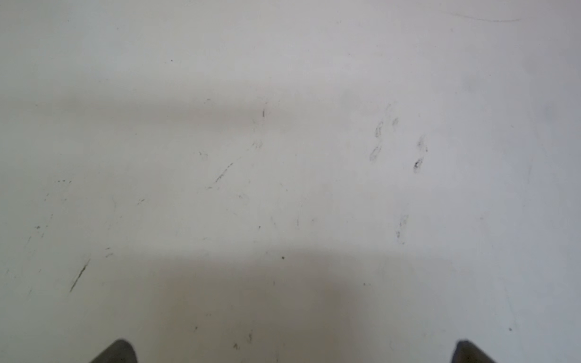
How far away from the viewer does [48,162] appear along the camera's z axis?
0.596 ft

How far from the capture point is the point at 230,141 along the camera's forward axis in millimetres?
188

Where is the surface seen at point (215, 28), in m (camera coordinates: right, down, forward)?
(-0.056, -0.108, 0.237)

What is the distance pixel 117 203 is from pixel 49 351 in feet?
0.217

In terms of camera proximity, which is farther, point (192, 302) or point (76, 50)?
point (76, 50)

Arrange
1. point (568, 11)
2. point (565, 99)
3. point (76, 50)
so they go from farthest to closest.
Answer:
point (568, 11)
point (76, 50)
point (565, 99)

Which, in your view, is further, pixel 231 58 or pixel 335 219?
pixel 231 58

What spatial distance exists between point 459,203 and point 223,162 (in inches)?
5.16

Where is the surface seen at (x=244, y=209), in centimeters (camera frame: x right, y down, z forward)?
(-2.4, 1.3, 16.7)

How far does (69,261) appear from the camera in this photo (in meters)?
0.155

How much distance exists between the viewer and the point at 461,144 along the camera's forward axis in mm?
186

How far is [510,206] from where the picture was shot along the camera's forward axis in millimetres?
167

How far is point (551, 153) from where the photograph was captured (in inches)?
7.20

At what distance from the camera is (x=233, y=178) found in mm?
176

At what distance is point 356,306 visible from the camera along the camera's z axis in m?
0.144

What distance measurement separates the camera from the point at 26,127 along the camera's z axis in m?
0.193

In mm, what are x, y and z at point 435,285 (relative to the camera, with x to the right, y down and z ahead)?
(68, 46, 148)

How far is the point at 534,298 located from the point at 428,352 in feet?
0.189

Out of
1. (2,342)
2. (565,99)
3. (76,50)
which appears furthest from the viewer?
(76,50)

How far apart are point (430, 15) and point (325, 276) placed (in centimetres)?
21.2

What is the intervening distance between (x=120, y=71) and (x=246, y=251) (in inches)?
5.96

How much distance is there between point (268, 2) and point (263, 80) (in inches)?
3.25

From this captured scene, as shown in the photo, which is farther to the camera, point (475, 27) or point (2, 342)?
point (475, 27)
